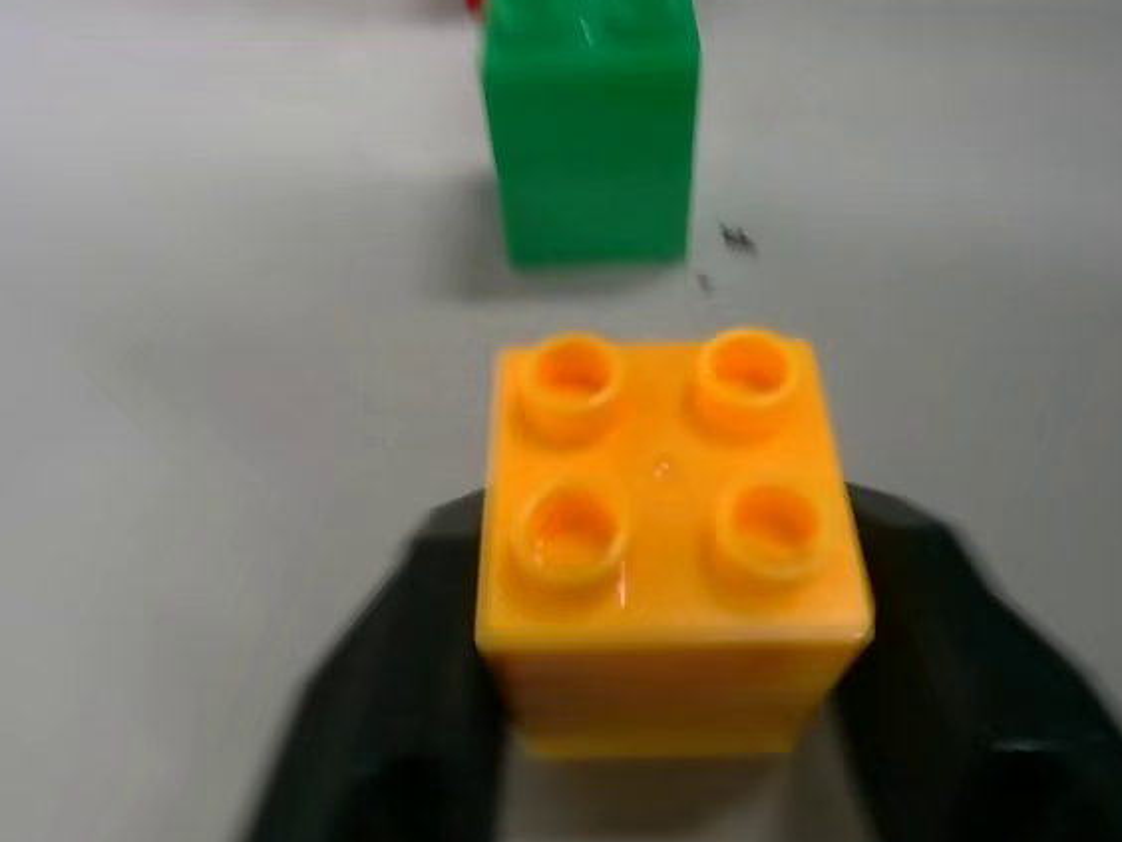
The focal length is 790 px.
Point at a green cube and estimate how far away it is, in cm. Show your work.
Location: (591, 68)
Opposite edges: (490, 127), (695, 127)
Span in the image = 695 - 490 = 205 px
Physical span ≈ 2.9 cm
Distance = focal length * physical span / span in the image = 790 * 2.9 / 205 = 11.2 cm
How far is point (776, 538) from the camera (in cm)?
7.1
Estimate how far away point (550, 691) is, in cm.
7.4
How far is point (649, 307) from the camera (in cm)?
13.0
